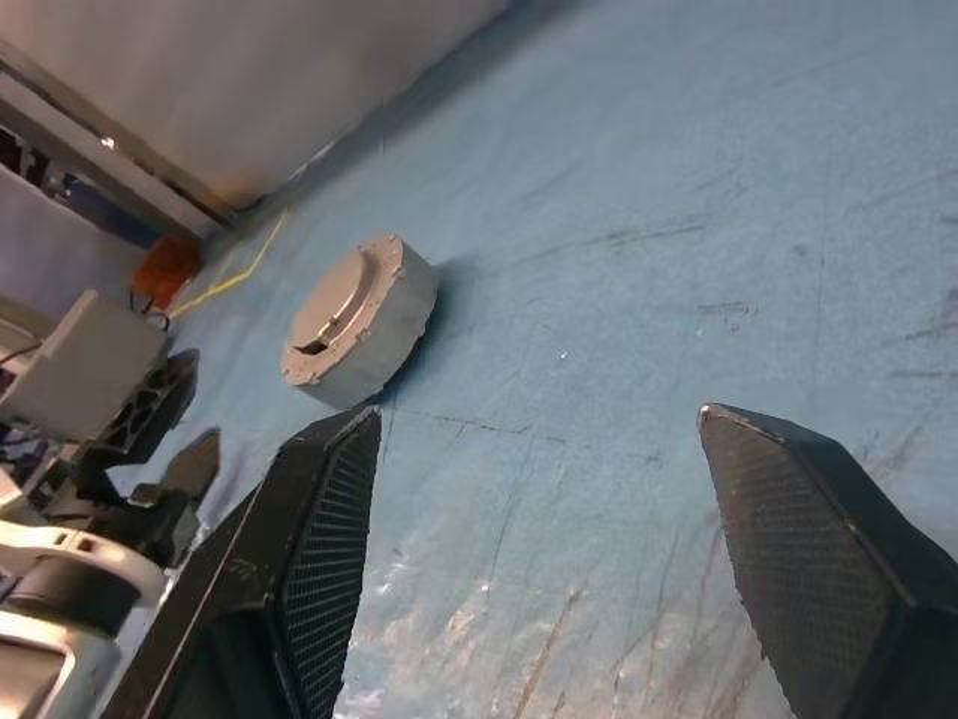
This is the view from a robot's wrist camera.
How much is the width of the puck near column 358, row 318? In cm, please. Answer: 8.9
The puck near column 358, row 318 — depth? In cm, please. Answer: 28.2
